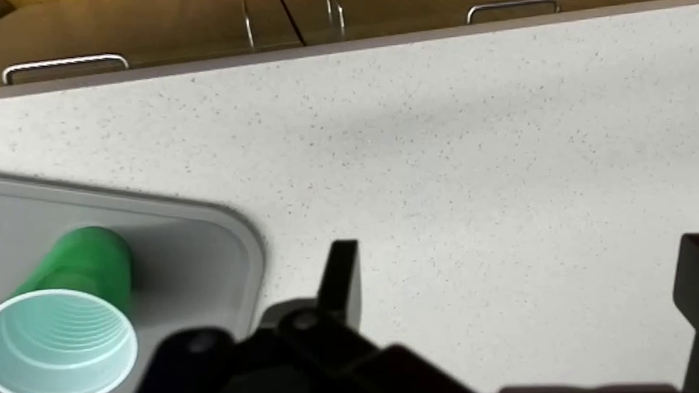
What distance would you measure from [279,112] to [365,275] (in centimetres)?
18.3

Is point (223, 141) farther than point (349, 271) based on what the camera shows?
Yes

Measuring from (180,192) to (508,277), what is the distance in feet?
1.093

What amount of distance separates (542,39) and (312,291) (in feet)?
1.018

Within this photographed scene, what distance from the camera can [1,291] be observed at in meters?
0.505

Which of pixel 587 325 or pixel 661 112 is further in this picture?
pixel 587 325

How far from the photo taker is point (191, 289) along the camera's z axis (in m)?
0.536

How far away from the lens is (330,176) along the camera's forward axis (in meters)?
0.515

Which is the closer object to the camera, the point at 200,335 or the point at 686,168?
the point at 200,335

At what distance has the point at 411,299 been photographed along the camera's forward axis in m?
0.592

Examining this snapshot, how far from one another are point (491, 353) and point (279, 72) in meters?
0.389

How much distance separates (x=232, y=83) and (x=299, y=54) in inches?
2.25

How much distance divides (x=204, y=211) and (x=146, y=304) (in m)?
0.109

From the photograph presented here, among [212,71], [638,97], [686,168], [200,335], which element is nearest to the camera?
[200,335]

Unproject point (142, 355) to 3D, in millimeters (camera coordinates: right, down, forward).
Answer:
(-186, 144, 555)

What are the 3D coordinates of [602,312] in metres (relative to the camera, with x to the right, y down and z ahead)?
(0.291, 0.133, 0.651)

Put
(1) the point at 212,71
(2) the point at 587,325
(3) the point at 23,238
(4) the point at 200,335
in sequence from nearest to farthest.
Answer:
(4) the point at 200,335 → (1) the point at 212,71 → (3) the point at 23,238 → (2) the point at 587,325

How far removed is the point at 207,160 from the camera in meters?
0.490

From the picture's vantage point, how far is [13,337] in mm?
426

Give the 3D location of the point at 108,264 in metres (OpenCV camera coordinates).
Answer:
(-0.174, 0.050, 0.449)

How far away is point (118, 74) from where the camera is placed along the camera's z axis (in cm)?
47.1

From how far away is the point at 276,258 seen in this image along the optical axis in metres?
0.542

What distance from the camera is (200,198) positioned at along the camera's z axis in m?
0.503
